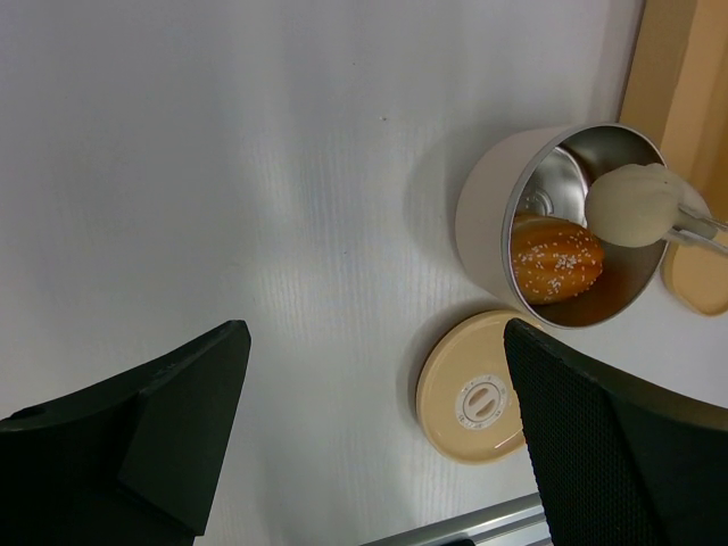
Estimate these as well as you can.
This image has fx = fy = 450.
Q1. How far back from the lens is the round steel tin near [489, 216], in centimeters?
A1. 24.0

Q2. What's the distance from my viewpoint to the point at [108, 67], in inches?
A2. 8.1

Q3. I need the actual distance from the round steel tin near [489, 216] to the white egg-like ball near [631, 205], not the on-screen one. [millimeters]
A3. 69

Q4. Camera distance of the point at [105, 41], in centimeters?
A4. 20.4

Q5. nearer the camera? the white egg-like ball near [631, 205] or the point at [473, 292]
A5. white egg-like ball near [631, 205]

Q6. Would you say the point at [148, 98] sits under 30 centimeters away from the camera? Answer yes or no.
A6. Yes

